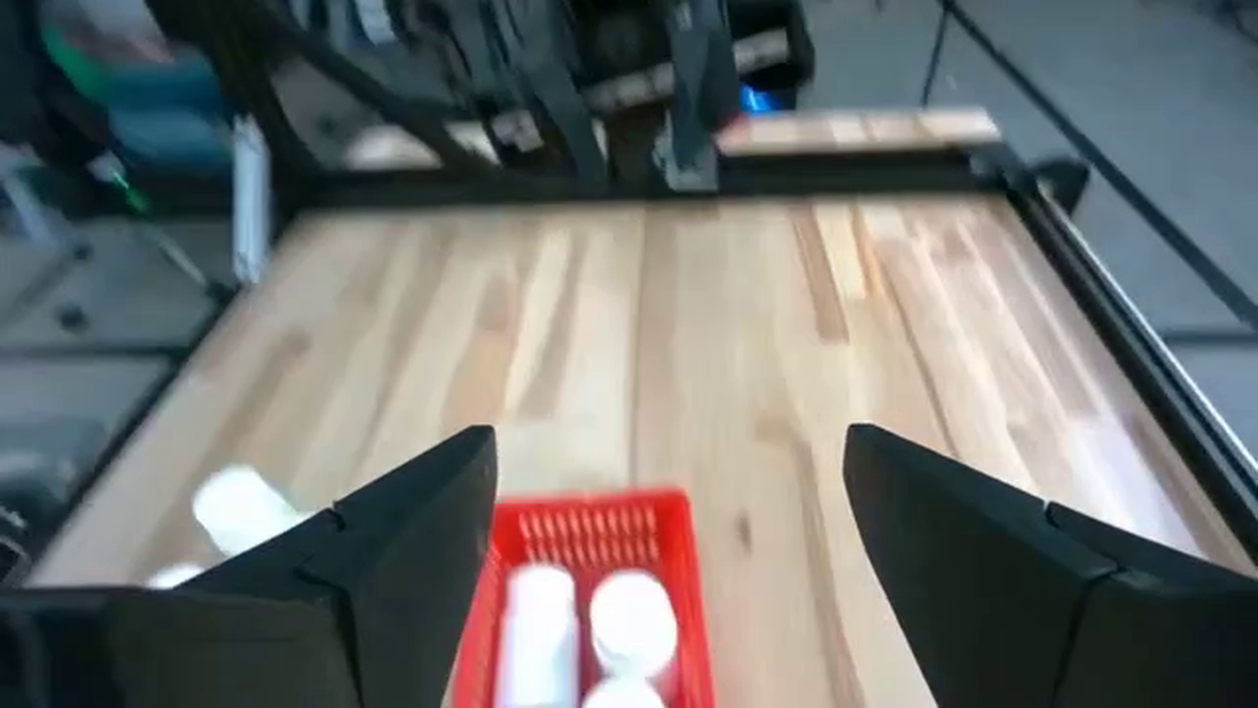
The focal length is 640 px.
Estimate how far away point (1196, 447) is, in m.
0.395
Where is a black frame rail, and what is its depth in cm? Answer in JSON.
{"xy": [950, 168], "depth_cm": 63.9}
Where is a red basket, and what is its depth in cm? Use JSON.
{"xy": [600, 533], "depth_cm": 36.2}
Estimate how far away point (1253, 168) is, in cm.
215.2
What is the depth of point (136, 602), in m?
0.035
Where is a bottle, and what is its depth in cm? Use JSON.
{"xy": [539, 659], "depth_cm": 30.4}
